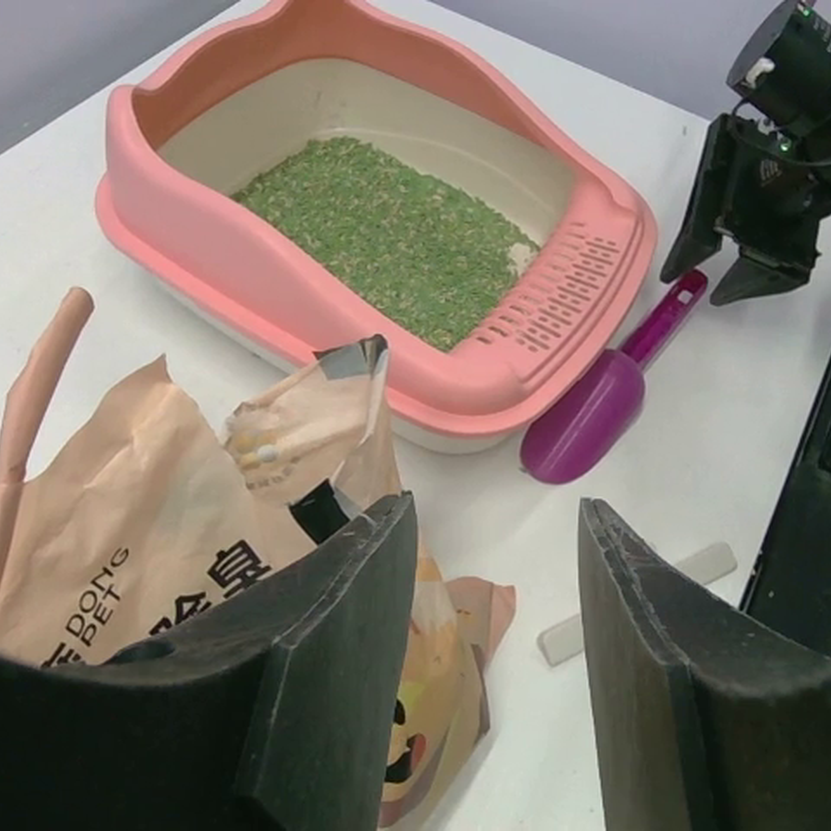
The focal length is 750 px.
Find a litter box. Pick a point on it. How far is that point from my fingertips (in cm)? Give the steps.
Where the fingertips would meet: pixel (498, 507), depth ~ 14.9 cm
Litter box: pixel (315, 70), depth ~ 62.5 cm
Forward = object depth - fingertip depth = 62.5 - 14.9 = 47.6 cm
Right of the fingertips ~ -16.8 cm
Down from the fingertips ~ -31.3 cm
Distance = sqrt(forward**2 + right**2 + down**2) = sqrt(47.6**2 + (-16.8)**2 + (-31.3)**2) = 59.4 cm
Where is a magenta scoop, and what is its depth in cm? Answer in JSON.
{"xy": [575, 431], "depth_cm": 52.7}
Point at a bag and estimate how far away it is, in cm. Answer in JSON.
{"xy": [163, 518], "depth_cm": 26.7}
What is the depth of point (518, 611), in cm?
48.3
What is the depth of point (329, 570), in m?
0.101
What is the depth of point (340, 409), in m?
0.358
